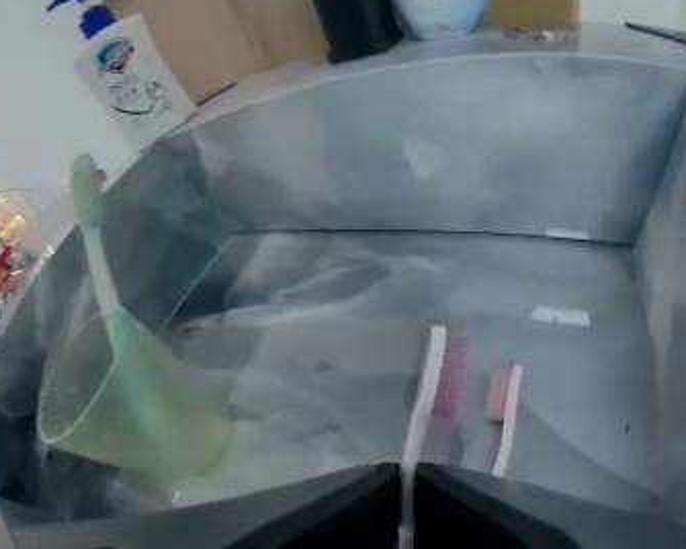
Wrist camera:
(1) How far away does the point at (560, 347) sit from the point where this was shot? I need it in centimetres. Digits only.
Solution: 14.7
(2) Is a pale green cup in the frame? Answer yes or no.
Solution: Yes
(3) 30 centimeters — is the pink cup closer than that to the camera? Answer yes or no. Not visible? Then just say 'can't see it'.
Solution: can't see it
